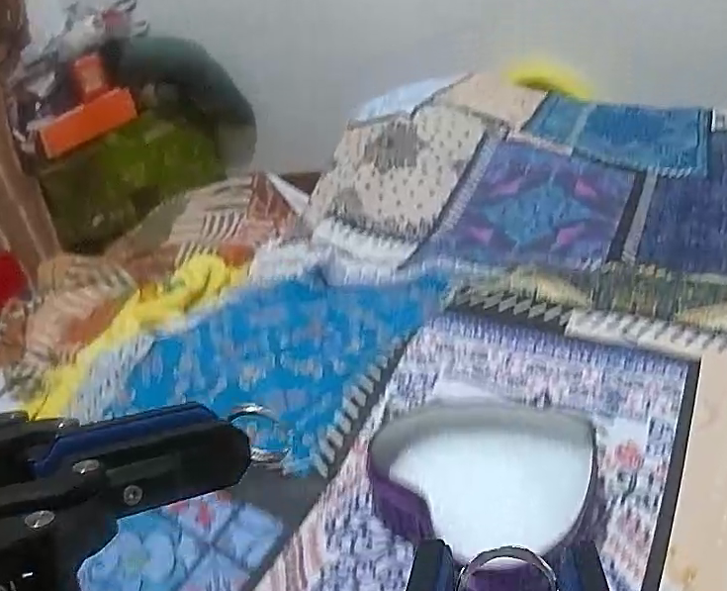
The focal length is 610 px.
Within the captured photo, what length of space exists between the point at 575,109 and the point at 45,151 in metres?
1.42

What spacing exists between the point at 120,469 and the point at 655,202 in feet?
2.15

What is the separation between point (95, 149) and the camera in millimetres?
1612

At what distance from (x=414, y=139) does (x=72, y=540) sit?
0.71 metres

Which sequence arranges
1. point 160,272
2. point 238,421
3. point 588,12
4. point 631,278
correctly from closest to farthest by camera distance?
point 238,421
point 631,278
point 160,272
point 588,12

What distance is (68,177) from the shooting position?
5.618 ft

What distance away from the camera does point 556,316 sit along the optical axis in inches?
14.99

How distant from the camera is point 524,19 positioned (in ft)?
4.64

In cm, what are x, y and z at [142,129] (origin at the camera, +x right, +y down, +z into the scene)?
(-65.9, -50.1, 168.0)

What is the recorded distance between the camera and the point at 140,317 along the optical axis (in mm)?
718

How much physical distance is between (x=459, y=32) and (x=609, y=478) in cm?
148.1

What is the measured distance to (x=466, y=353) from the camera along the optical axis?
36.4 cm

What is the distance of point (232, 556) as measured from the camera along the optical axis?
27.2 cm

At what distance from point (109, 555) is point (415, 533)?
0.17 metres

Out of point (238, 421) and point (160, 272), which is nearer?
point (238, 421)

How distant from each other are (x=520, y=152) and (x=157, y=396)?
20.76 inches

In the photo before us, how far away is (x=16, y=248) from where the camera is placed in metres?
1.80

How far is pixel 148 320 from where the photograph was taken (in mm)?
705

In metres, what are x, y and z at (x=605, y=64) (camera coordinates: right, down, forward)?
(0.568, -0.603, 1.378)

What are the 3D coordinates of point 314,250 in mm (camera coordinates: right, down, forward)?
(-53, -48, 655)

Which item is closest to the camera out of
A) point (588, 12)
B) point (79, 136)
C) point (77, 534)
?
point (77, 534)

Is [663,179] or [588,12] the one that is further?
[588,12]

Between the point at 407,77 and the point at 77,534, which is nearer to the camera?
the point at 77,534
